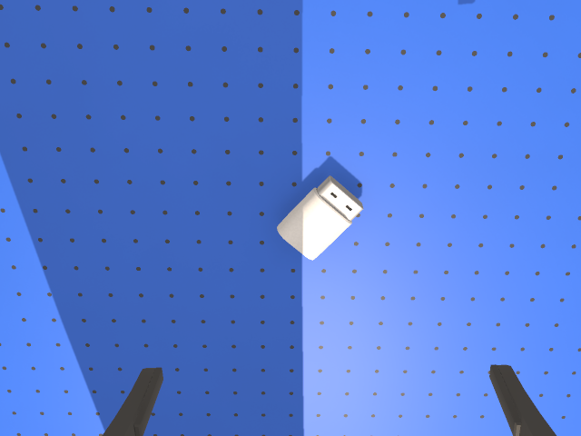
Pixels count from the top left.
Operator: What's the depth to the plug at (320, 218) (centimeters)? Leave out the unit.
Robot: 25.3
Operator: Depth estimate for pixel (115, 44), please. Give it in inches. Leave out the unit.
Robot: 9.3
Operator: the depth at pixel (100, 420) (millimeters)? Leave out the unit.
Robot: 312
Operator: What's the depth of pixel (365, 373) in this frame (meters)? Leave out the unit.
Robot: 0.299
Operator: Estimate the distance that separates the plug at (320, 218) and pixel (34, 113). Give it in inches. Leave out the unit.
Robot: 4.7
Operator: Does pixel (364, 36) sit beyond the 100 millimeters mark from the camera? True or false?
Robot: true
